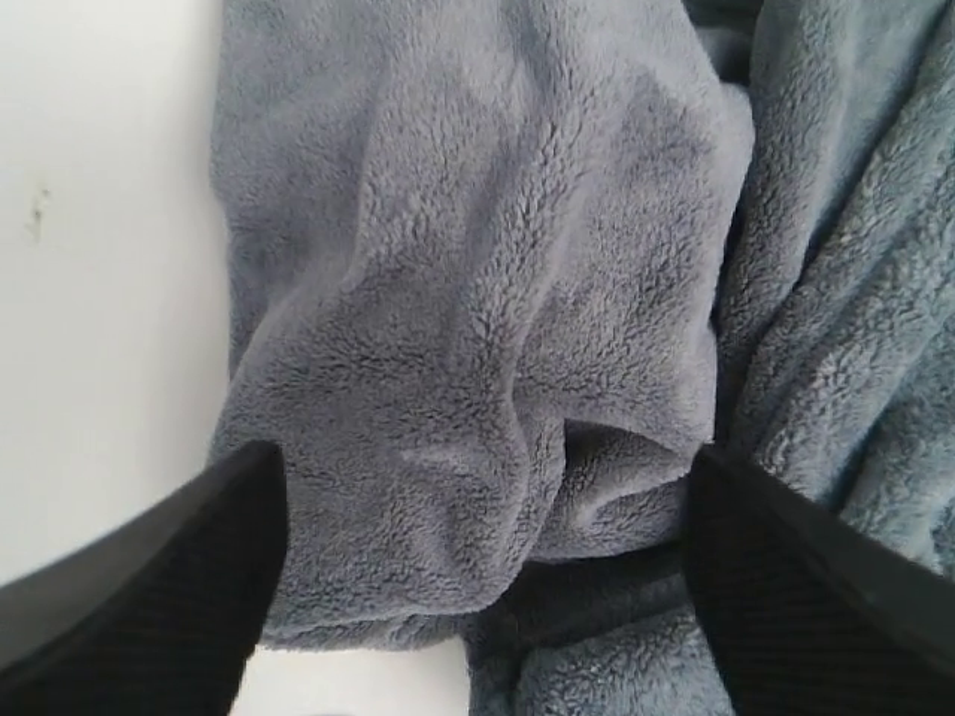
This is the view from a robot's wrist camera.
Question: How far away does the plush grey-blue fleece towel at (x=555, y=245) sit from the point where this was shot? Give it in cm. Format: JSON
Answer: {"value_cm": 17.8}

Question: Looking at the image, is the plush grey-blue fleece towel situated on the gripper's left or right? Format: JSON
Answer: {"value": "right"}

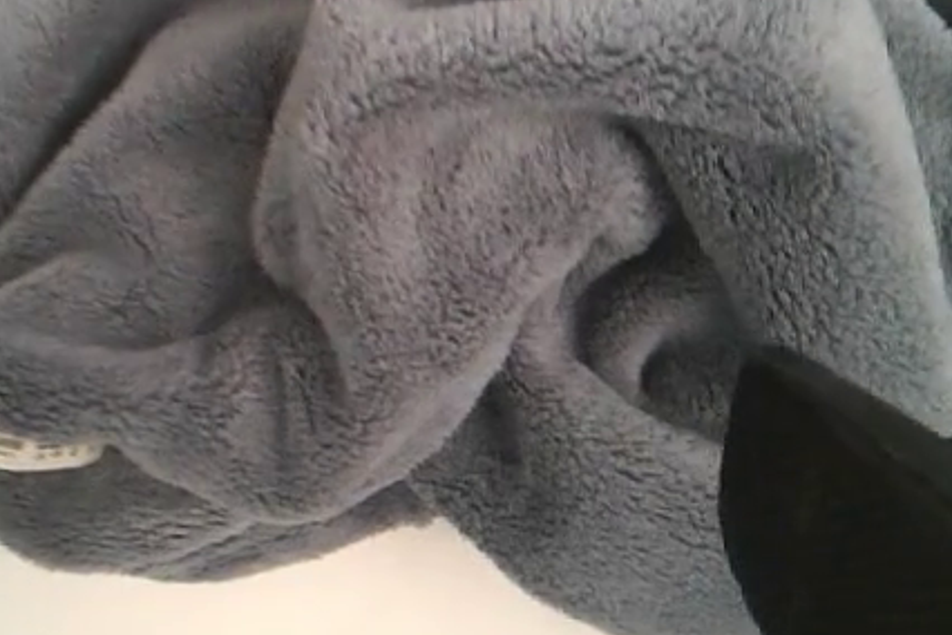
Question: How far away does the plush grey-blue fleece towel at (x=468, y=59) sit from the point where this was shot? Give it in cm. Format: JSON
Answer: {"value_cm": 17.5}

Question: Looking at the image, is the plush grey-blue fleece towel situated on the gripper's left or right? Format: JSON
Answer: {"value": "right"}

